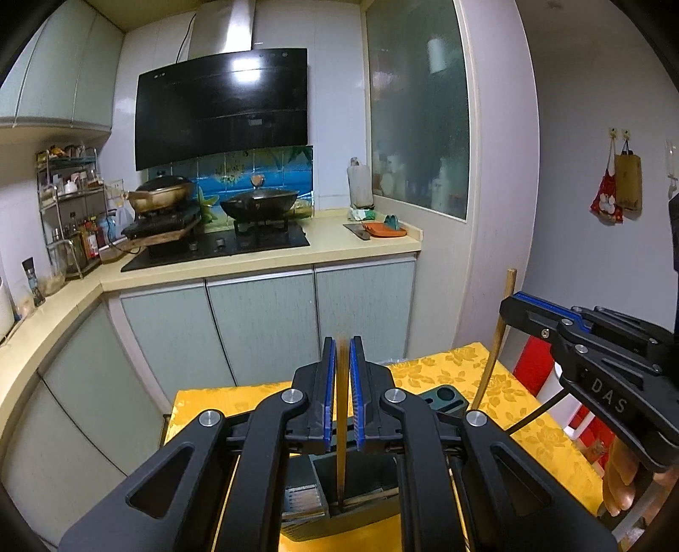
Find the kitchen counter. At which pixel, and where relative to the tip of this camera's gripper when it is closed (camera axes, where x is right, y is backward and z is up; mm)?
(258, 260), offset (-251, -662, 104)

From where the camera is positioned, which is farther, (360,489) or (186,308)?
(186,308)

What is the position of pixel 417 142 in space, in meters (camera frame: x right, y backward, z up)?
(0.290, -0.841, 0.514)

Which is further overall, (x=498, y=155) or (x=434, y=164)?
(x=434, y=164)

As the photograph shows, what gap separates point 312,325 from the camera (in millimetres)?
938

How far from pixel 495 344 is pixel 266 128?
1193mm

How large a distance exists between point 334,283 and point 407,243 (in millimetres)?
296

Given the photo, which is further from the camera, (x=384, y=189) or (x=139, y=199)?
(x=384, y=189)

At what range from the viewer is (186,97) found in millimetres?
811

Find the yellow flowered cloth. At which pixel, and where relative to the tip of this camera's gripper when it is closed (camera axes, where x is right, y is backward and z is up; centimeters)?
(446,369), offset (21.6, -34.5, -14.1)

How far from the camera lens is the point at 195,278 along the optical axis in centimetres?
76.2

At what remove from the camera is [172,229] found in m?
0.80

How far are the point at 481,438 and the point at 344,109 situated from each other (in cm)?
144.6

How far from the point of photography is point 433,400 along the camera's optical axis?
0.733ft

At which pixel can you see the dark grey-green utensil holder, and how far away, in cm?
[374, 475], 21.3 cm

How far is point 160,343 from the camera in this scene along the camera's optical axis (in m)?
0.80

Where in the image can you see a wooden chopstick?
[340, 445]

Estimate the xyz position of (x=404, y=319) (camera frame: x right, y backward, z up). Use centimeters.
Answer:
(26.9, -105.2, -15.5)

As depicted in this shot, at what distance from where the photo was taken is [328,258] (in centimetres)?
85.1

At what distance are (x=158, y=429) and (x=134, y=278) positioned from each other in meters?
0.74

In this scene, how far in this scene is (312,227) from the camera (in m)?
1.13
